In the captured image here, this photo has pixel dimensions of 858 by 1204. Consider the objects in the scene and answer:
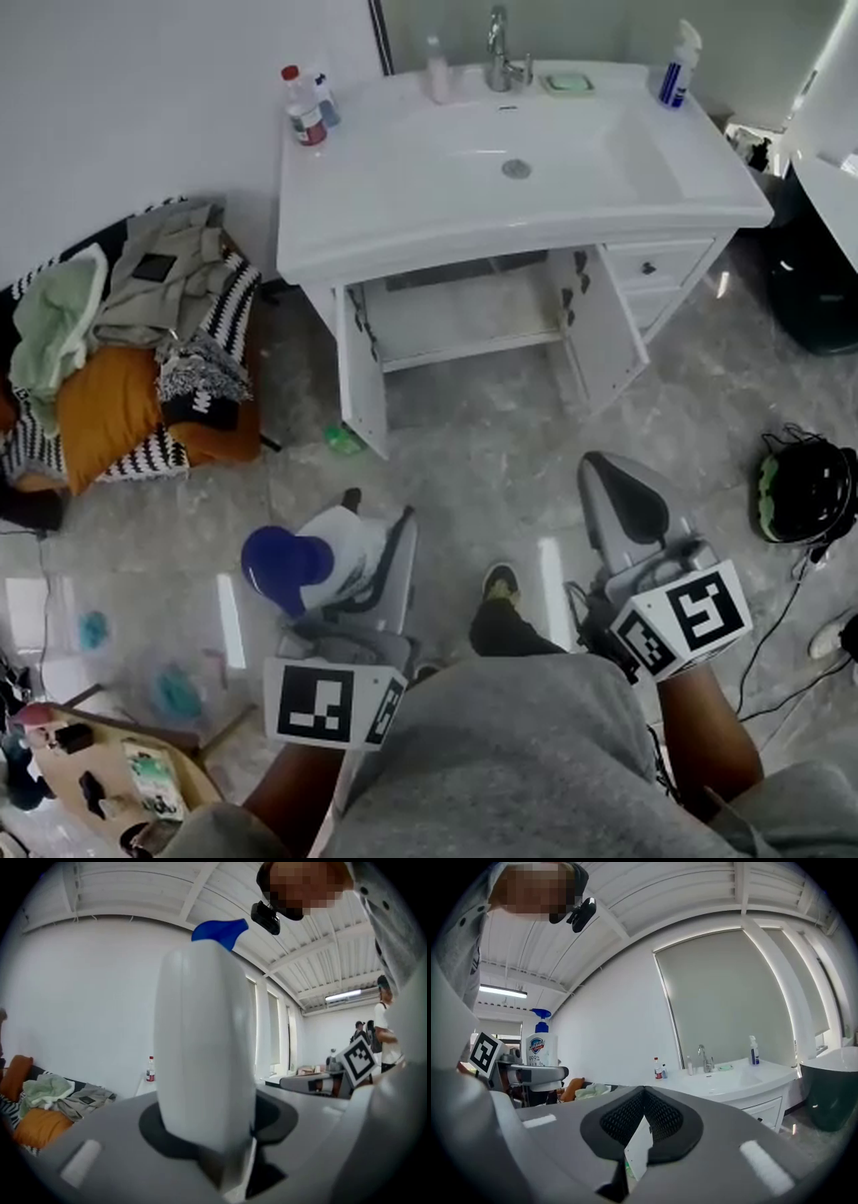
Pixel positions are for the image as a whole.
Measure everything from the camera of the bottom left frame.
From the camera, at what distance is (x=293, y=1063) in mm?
2562

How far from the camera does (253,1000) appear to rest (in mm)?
1938

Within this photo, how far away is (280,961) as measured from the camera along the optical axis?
5.120ft

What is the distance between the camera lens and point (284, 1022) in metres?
2.36

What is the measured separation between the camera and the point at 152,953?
0.89 m

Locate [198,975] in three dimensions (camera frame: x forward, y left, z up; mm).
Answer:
(53, 9, 33)

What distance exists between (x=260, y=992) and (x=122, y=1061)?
2.41m

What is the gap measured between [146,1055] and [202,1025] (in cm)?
99.6

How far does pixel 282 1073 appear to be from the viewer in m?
2.17

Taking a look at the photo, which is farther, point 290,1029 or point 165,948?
point 290,1029

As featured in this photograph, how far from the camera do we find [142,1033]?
819 mm

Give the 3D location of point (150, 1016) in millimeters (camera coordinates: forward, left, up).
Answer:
(867, 596, 159)

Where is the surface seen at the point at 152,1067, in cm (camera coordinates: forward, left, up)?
(68.5, 45.7, -26.1)

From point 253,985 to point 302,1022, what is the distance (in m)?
2.94

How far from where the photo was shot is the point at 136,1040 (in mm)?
782

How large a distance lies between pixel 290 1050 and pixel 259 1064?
1.82m

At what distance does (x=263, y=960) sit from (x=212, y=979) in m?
2.48

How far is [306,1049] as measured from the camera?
305.4 centimetres

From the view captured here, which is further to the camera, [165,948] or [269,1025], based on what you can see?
[269,1025]

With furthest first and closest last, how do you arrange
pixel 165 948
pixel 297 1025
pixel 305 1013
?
pixel 305 1013 → pixel 297 1025 → pixel 165 948

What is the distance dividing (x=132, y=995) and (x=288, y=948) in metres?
2.54

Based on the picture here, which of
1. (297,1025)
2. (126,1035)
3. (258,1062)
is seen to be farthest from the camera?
(297,1025)
